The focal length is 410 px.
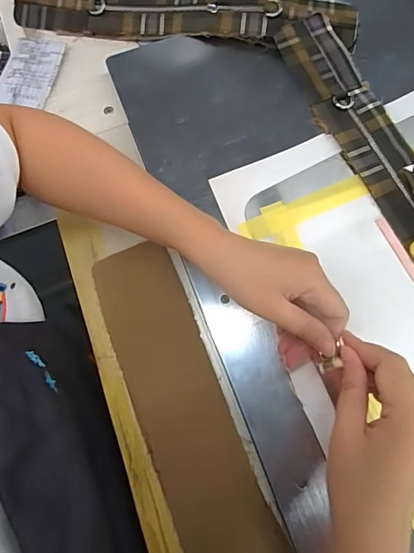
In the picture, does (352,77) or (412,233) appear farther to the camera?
(352,77)

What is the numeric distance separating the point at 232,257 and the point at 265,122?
0.21 metres

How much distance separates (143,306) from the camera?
1.391ft

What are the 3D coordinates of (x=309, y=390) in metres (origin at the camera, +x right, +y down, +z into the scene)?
(0.092, 0.095, 0.367)

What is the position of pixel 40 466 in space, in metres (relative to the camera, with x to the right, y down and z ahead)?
(-0.098, 0.110, 0.275)

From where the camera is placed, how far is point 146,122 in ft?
1.47

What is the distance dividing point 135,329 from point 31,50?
39.0 cm

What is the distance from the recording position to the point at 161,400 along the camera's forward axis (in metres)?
0.40

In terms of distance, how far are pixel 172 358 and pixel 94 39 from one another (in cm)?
42.4

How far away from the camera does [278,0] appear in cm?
44.3

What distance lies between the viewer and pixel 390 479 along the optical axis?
0.824 ft

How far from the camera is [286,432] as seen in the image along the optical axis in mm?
366

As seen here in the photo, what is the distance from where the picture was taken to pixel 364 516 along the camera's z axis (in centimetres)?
25.1

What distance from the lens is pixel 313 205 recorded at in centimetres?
40.5

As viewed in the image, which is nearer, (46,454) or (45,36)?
(46,454)

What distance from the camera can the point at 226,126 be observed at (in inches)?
17.38

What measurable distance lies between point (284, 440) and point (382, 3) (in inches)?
20.88

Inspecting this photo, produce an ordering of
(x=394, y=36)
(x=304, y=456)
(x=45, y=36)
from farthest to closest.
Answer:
(x=45, y=36), (x=394, y=36), (x=304, y=456)

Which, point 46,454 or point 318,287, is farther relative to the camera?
point 318,287

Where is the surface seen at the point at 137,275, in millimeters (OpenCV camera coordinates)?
(-68, -5, 431)

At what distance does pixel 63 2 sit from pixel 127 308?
41.8 cm

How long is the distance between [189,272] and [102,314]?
9.5 cm

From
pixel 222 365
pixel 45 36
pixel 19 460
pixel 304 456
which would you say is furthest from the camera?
pixel 45 36
